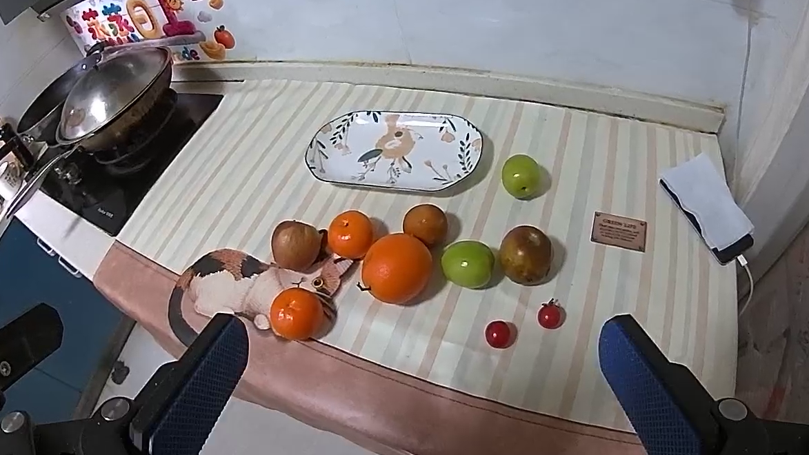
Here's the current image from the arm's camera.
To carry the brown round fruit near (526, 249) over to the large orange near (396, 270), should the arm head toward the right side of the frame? No
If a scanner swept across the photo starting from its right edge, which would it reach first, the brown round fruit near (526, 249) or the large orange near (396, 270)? The brown round fruit
